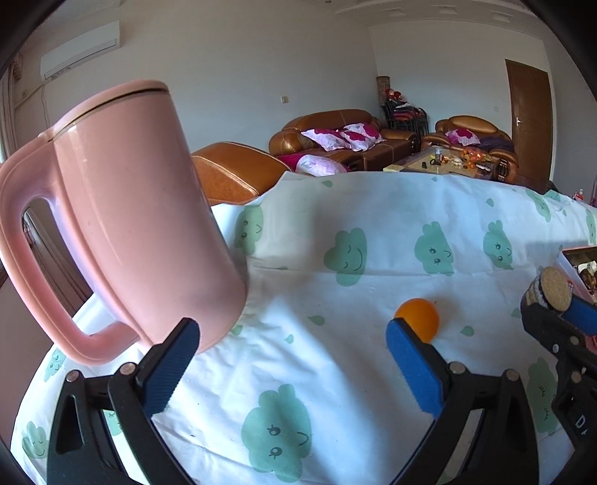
Q1. Report the depth difference of the spot at (439, 200) with respect to the orange at (420, 317). Measure in centimeters. Leave out the unit.
A1. 8.6

Q2. Do you think the tall pink jug at (131, 224) or the spot at (237, 309) is closer to the camera?
A2. tall pink jug at (131, 224)

Q3. The spot at (329, 180) — depth? Measure in centimeters. Leave out the unit.
A3. 25.9

